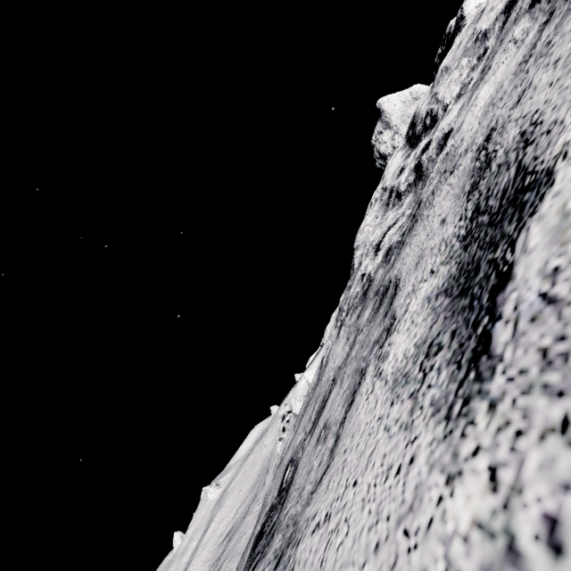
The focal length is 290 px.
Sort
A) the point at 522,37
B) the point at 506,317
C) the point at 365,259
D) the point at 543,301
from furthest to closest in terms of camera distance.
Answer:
the point at 365,259 → the point at 522,37 → the point at 506,317 → the point at 543,301

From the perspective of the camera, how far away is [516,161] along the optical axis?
1.17 metres

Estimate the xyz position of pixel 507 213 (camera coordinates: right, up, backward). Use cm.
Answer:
(80, 26, -103)

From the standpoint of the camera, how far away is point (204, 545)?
43.8m

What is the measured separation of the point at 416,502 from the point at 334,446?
3.78ft

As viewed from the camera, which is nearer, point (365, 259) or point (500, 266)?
point (500, 266)

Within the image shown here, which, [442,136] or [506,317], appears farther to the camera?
[442,136]

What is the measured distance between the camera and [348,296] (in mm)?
5930

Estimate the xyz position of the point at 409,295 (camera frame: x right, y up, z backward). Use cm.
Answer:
(77, -6, -177)

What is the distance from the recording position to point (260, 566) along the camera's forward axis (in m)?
1.78

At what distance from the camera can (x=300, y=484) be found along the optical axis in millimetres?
2131

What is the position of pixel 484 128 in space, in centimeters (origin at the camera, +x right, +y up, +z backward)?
(145, 115, -208)

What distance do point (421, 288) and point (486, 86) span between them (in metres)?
2.91

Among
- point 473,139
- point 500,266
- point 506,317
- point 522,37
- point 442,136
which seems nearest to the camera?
point 506,317

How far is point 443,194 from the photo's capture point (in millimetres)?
2316

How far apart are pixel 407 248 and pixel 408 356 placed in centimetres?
174

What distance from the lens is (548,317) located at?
58cm

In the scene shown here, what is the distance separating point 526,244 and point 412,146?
7533 millimetres

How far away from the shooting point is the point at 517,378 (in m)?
0.58

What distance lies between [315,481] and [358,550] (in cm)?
102

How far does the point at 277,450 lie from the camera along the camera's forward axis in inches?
1297

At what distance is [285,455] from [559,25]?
5851 millimetres
